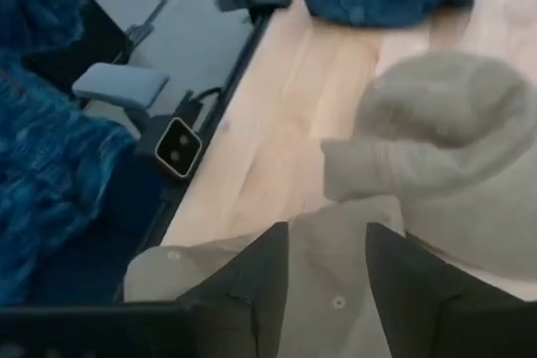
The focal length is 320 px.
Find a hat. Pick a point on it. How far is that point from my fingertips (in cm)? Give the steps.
Where the fingertips would meet: pixel (331, 236), depth ≈ 10.9 cm
Hat: pixel (493, 157), depth ≈ 18.4 cm
Forward = object depth - fingertip depth = 18.4 - 10.9 = 7.5 cm
Right of the fingertips ≈ 10.0 cm
Down from the fingertips ≈ -3.2 cm
Total distance = √(forward² + right² + down²) = √(7.5² + 10.0² + (-3.2)²) = 12.9 cm
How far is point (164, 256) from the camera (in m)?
0.210
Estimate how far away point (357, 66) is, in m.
0.324
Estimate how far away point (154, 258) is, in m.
0.209
